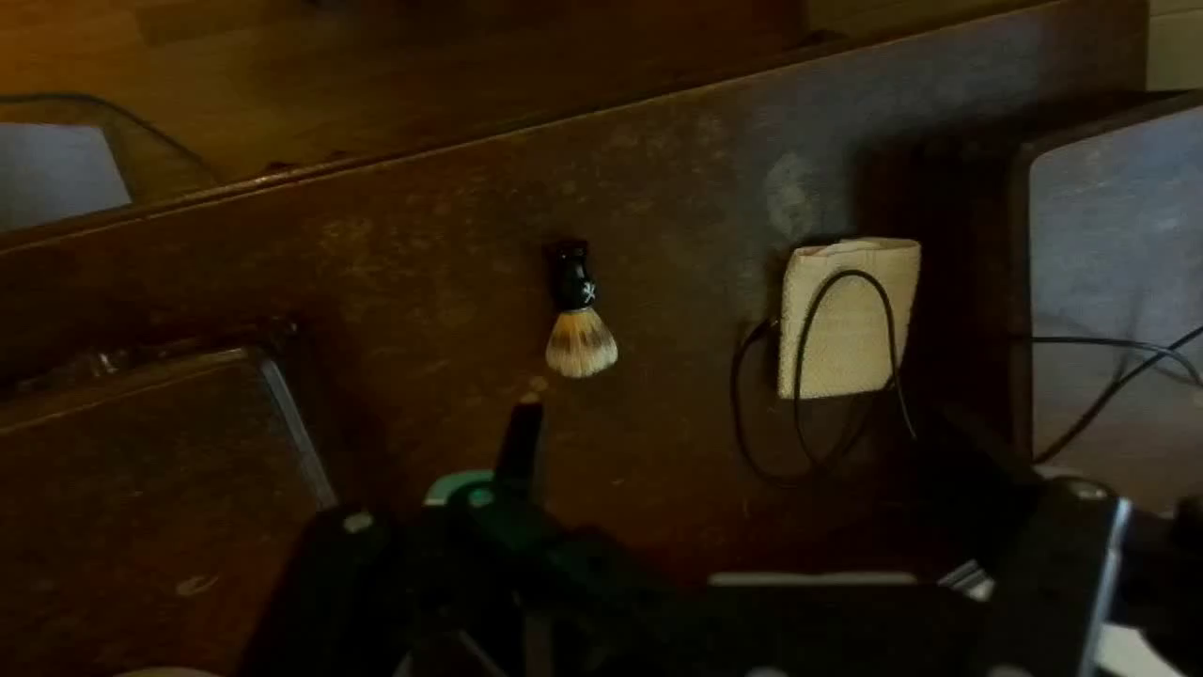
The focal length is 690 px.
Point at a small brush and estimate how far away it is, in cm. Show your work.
Position in the image: (583, 349)
Opposite edges: (581, 241), (581, 377)
Apparent size = 377 − 241 = 136 px
True size ≈ 10.8 cm
Distance from the camera = focal length × true size / apparent size = 690 × 10.8 / 136 = 54.8 cm
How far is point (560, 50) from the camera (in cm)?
100.6
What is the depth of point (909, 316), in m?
0.596
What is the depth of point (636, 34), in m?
1.018
